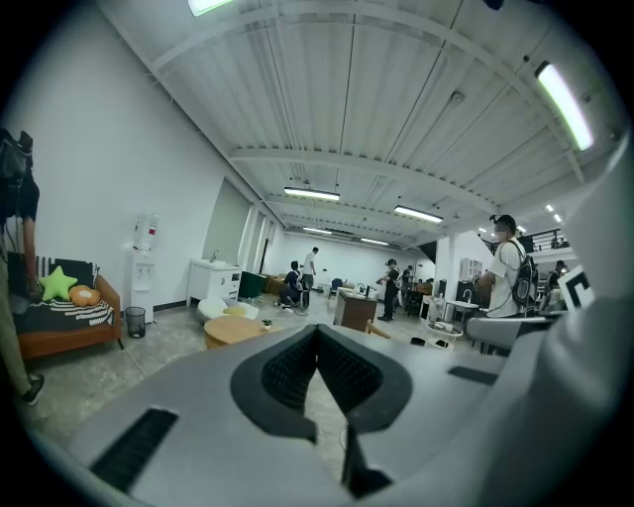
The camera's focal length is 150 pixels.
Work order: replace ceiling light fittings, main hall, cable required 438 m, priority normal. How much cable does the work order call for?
The work order calls for 438 m of cable.
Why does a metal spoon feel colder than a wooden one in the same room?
Metal conducts heat away from your hand faster than wood does.
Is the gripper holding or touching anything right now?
Nothing that can be seen.
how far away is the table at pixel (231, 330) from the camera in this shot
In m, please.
1.01 meters
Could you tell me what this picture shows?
A wide fisheye view from a gripper shows a big white room with a ribbed ceiling, a sofa with cushions, a water dispenser, tables and several people.
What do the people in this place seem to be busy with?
Several people are standing or crouching around a large open room, but their exact task isn't clear.
